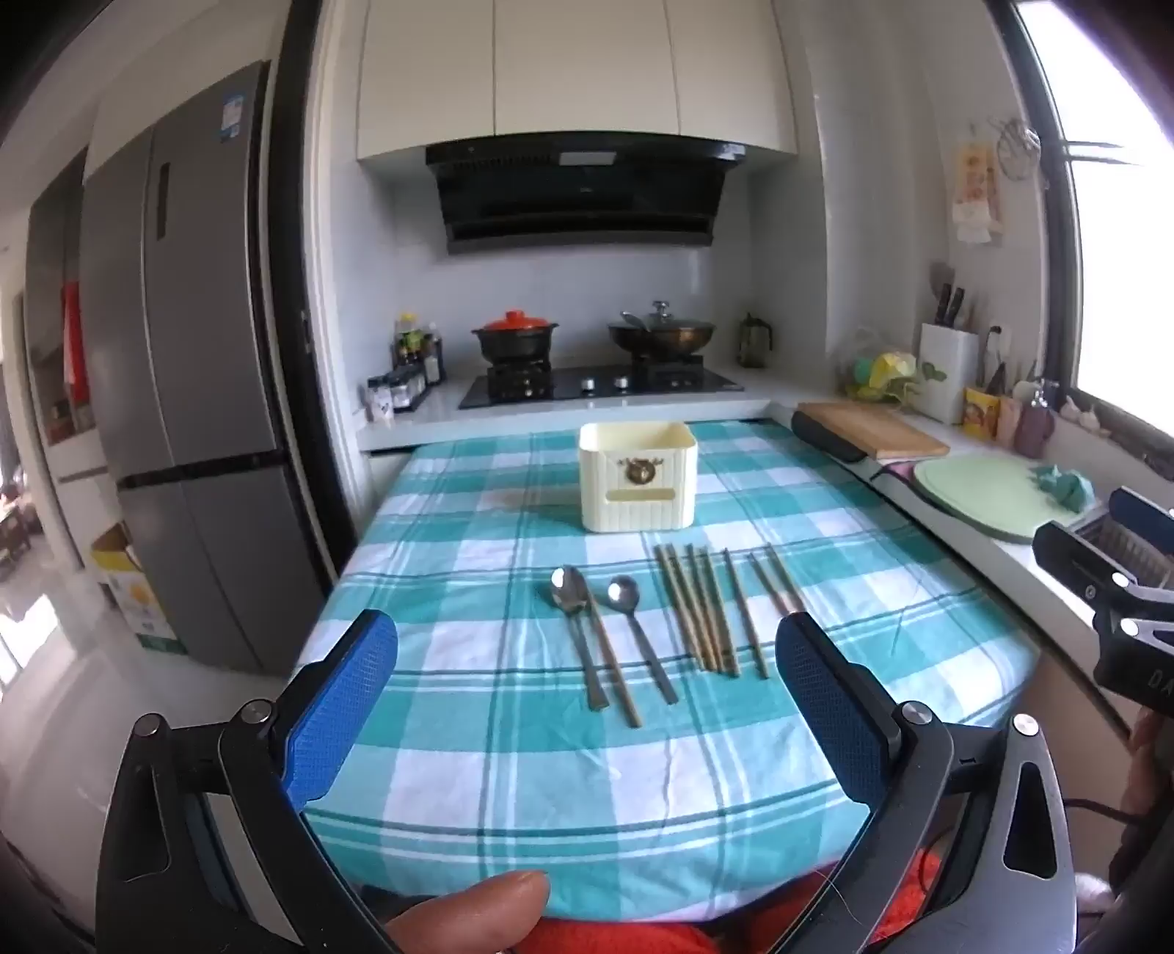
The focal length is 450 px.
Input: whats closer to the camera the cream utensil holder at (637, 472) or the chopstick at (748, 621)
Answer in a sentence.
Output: Depth-wise, of the cream utensil holder at (637, 472) and the chopstick at (748, 621), the nearer is the chopstick.
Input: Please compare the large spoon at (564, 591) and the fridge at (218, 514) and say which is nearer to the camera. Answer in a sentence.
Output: Of the large spoon at (564, 591) and the fridge at (218, 514), the one in front from the camera's view is the large spoon.
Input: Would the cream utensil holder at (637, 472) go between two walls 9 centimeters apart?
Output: no
